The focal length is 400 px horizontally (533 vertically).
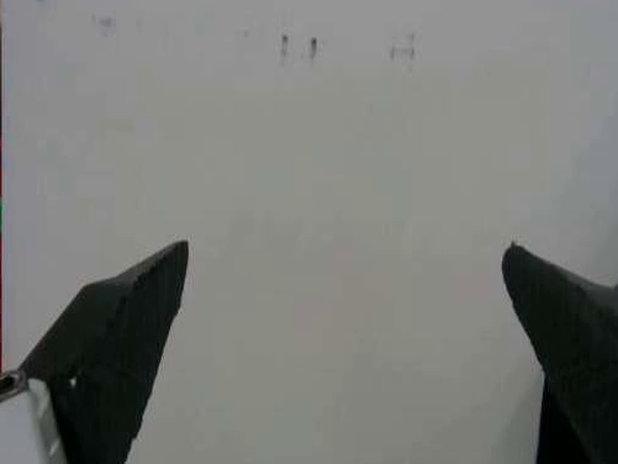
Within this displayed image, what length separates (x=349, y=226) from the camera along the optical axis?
1.393 feet

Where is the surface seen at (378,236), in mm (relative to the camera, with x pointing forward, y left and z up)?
(425, -73, -4)

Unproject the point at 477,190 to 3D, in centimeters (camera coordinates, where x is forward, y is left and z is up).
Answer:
(42.4, -17.8, 3.2)

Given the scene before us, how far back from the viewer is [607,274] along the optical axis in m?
0.426

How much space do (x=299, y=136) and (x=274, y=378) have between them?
0.193 metres

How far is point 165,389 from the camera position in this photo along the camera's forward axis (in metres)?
0.417

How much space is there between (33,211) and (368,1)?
0.386 metres

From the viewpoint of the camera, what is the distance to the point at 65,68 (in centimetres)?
42.2

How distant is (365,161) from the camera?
42.3 cm

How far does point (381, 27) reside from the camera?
417mm

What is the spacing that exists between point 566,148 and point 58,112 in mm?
533

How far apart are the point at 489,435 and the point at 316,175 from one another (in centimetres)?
28.5

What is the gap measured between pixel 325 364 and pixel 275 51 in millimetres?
251

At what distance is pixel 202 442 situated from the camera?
1.366 ft

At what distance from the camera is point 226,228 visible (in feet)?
1.384

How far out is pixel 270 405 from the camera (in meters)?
0.422

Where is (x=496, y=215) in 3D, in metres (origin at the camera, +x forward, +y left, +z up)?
(0.425, -0.198, 0.013)

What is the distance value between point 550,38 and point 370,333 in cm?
29.4
